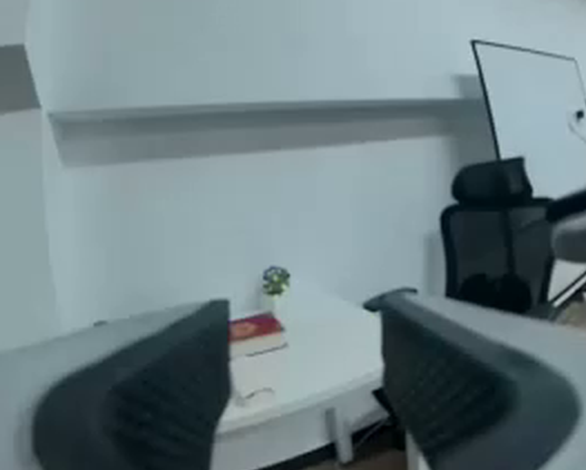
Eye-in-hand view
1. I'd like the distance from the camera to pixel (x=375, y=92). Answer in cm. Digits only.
115.5
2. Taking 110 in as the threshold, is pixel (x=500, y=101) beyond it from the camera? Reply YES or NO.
NO
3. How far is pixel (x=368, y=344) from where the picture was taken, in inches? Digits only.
33.4
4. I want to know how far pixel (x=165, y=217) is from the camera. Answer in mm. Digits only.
1080
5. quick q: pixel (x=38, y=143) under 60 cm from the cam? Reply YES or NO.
NO
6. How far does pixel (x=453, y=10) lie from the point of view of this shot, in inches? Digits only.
51.2
